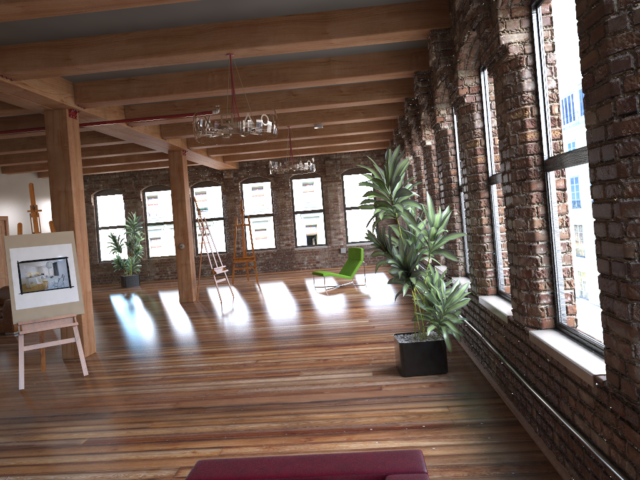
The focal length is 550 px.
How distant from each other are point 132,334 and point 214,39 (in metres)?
4.82

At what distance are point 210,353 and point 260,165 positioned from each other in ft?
32.5

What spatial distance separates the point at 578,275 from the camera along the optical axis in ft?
9.94

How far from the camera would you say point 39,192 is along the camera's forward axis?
571 inches

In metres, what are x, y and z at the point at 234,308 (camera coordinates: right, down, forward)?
(-1.53, 1.68, 9.90)

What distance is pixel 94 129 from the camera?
8325 millimetres

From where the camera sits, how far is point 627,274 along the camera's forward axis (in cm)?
210

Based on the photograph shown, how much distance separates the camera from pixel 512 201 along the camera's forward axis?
3.58m

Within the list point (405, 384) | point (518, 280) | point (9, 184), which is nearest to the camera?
point (518, 280)

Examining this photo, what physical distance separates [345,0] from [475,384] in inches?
138

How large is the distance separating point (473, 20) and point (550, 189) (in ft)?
4.13

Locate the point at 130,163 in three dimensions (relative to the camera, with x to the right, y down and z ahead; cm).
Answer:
(-445, -120, 1300)

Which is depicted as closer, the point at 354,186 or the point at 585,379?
the point at 585,379

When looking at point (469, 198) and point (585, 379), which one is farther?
point (469, 198)

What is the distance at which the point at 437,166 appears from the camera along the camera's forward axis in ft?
25.6

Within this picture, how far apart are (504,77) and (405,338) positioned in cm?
271

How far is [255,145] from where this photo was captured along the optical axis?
495 inches

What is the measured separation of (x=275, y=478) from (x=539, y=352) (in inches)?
77.7

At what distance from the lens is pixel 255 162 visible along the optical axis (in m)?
15.9

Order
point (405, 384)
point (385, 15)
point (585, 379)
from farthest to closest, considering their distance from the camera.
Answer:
point (385, 15)
point (405, 384)
point (585, 379)

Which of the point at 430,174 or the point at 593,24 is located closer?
the point at 593,24

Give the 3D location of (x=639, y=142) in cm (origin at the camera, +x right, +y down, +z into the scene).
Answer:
(117, -26, 202)

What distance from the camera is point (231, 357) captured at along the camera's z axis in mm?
6254
